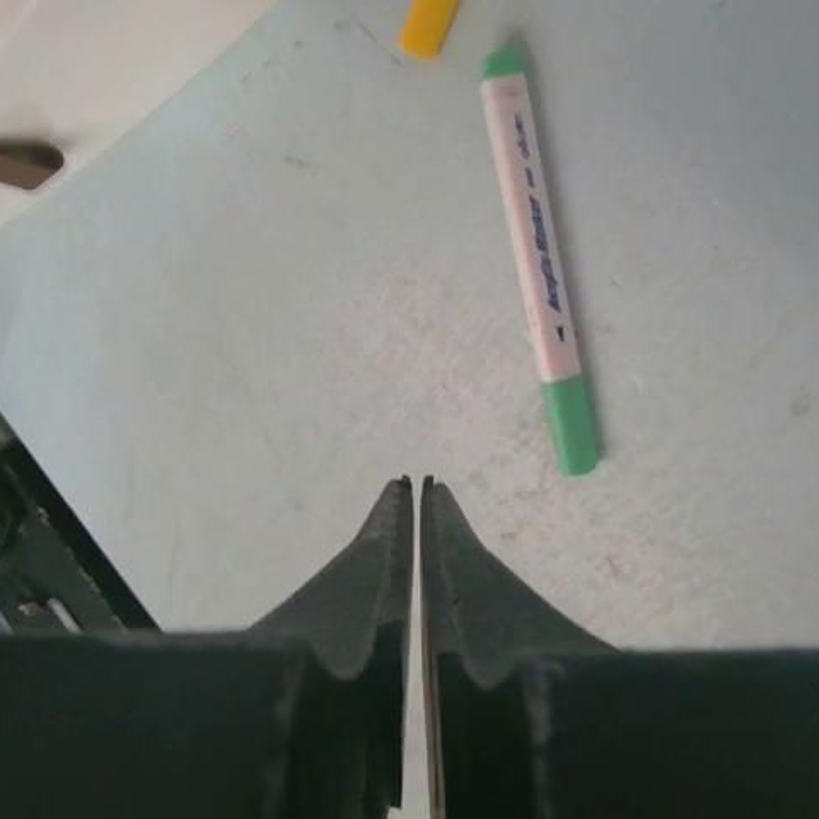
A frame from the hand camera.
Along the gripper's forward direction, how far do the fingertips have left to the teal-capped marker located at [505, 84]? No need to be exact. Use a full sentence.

To be level with the teal-capped marker located at [505, 84], the gripper must still advance 12 centimeters.

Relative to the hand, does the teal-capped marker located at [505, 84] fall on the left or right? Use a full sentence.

In this image, the teal-capped marker located at [505, 84] sits on the gripper's right.

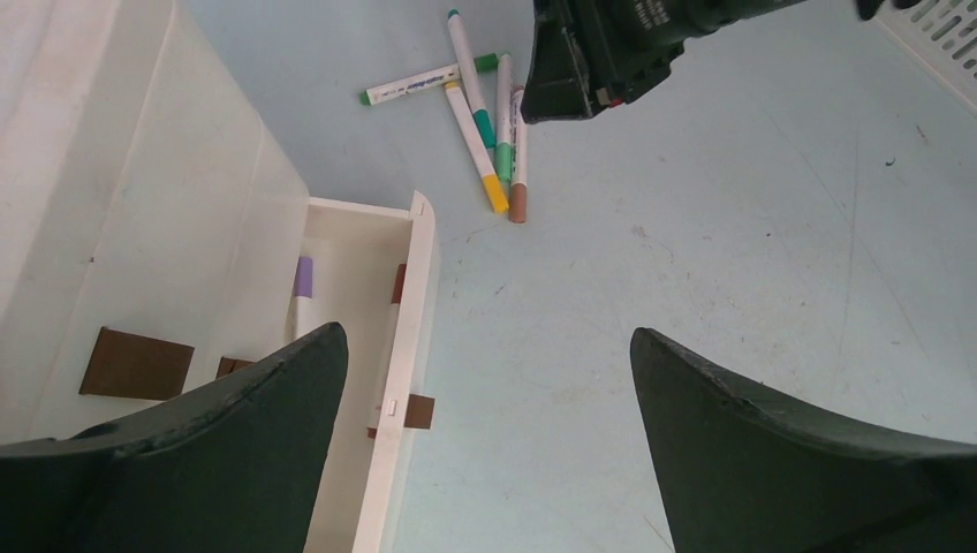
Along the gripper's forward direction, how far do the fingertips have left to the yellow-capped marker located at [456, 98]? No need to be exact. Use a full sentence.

To be level with the yellow-capped marker located at [456, 98], the gripper must still advance 30 centimeters.

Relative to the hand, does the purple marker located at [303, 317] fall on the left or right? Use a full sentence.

In this image, the purple marker located at [303, 317] sits on the gripper's left.

